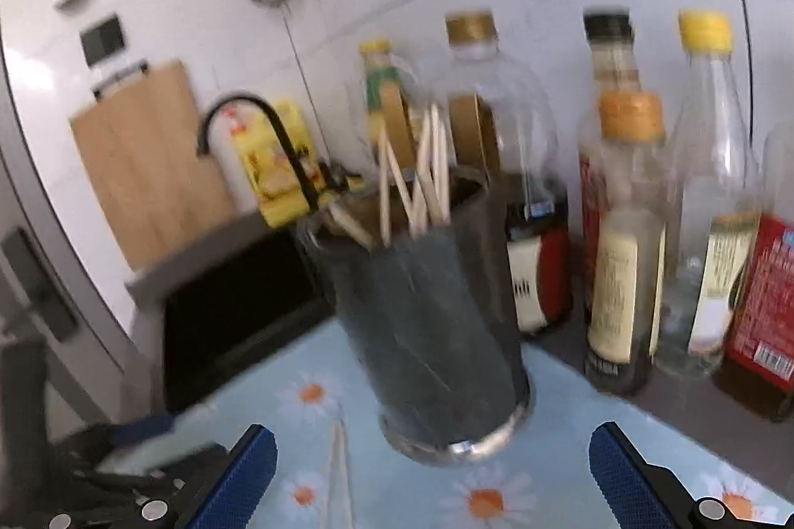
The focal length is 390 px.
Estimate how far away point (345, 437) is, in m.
0.290
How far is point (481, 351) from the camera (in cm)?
20.7
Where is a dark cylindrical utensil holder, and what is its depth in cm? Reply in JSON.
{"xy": [427, 310], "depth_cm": 18.1}
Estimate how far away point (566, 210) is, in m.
0.276
